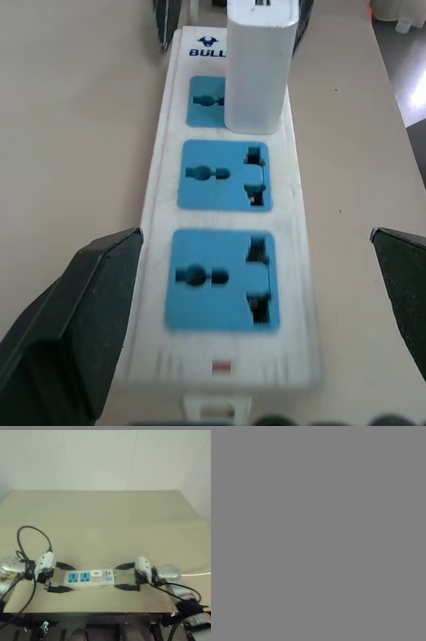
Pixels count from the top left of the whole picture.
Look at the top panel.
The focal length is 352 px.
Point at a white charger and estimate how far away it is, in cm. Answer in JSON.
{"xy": [261, 62], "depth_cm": 11.3}
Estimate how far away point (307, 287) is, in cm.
10.8
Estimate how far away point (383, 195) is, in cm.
17.1
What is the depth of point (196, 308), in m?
0.101
